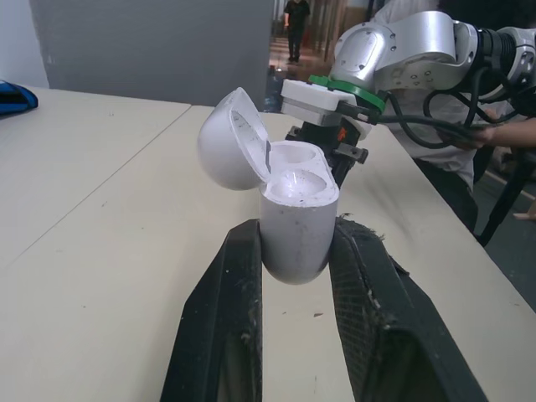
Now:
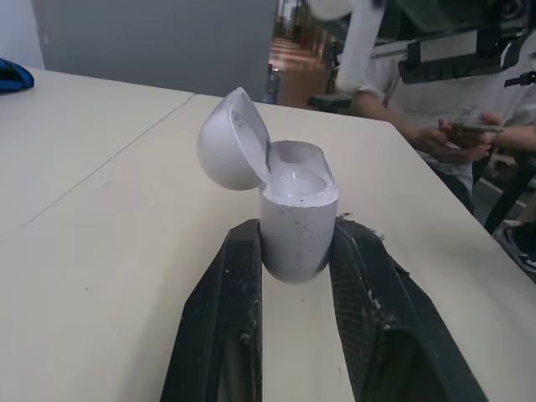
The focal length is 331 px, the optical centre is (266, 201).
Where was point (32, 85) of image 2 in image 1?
[36, 106]
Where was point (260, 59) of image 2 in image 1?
[259, 62]
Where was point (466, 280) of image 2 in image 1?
[464, 284]
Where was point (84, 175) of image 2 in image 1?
[83, 195]
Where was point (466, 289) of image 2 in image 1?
[464, 294]
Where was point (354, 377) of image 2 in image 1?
on the gripper
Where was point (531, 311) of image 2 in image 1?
[530, 314]
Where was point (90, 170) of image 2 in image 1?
[89, 190]
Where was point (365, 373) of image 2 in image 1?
on the gripper
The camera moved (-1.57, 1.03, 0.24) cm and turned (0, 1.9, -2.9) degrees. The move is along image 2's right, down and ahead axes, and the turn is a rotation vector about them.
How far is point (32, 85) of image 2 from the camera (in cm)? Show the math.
Same point in image 1: (36, 106)
Lens distortion: small
With the camera's turn undone = (36, 106) rotated by (0, -1.9, 2.9) degrees = (25, 92)
Parallax in x = 25 − 32 = -7 px, too small to triangulate
Depth ≈ 56.7 cm
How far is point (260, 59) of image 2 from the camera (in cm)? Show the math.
Same point in image 1: (259, 62)
Lens distortion: small
With the camera's turn undone = (259, 62) rotated by (0, -1.9, 2.9) degrees = (255, 61)
Parallax in x = 255 − 260 = -5 px, too small to triangulate
Depth ≈ 83.1 cm
